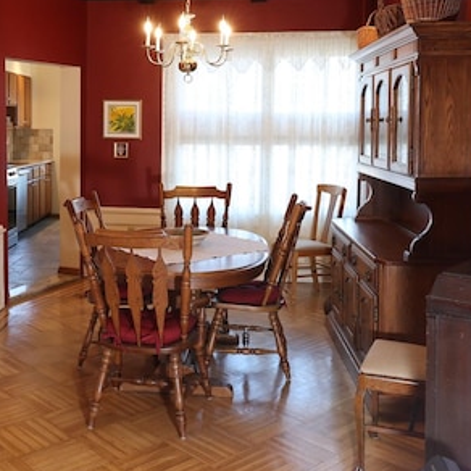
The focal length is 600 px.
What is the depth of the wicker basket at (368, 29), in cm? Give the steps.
Endpoints: (373, 10), (357, 48)
Real size ≈ 29.2 cm
Size in the image = √((373 - 357)² + (48 - 10)²) = 41 px
Depth = focal length · real size / size in the image = 600 · 29.2 / 41 = 427.3 cm
